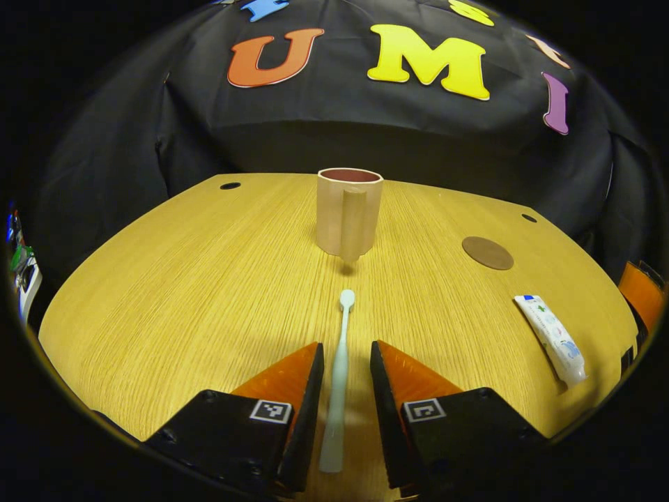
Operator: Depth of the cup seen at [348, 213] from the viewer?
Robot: 19.4 cm
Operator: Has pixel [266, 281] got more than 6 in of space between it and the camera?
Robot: yes
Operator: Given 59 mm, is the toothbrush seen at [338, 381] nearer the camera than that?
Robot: no
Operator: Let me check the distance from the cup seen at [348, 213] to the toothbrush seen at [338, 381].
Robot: 15.2 cm
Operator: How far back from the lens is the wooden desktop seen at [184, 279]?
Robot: 20.1 cm
